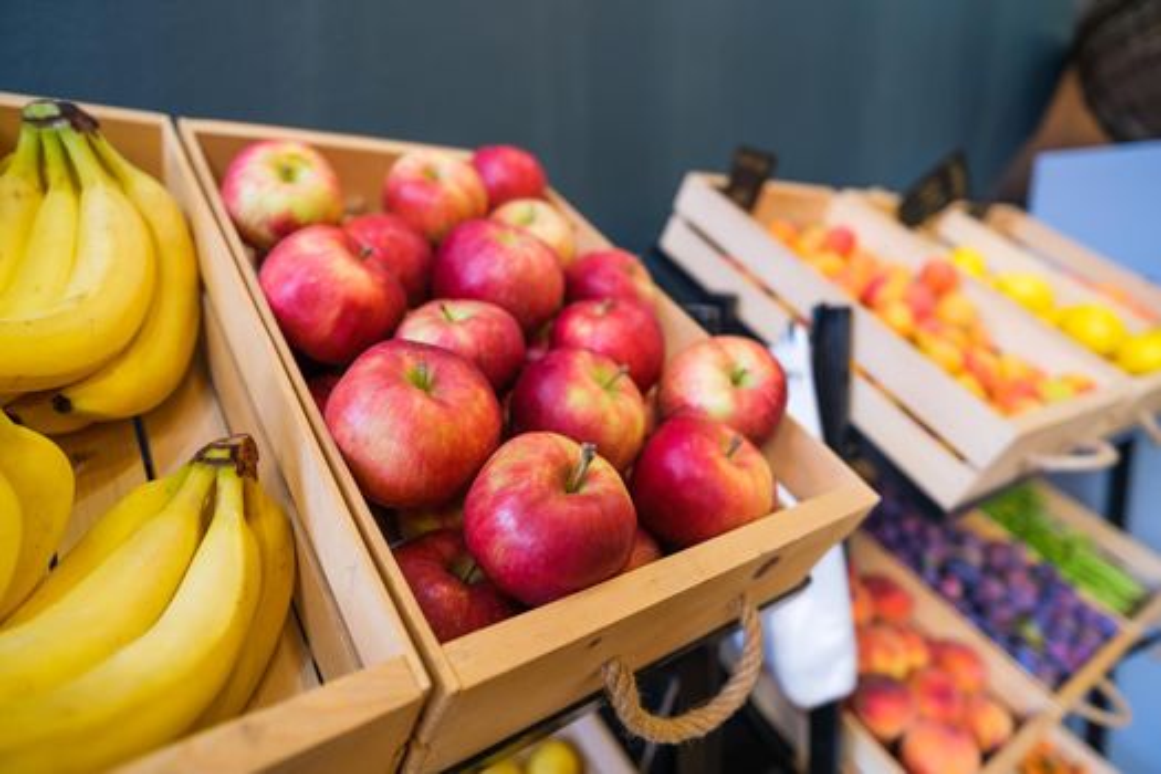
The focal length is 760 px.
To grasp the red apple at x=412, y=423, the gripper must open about 7 centimeters.
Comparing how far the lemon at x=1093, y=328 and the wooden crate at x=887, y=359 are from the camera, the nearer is the wooden crate.
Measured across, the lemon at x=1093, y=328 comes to 5 centimeters.
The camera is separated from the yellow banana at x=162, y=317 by 40 centimeters.
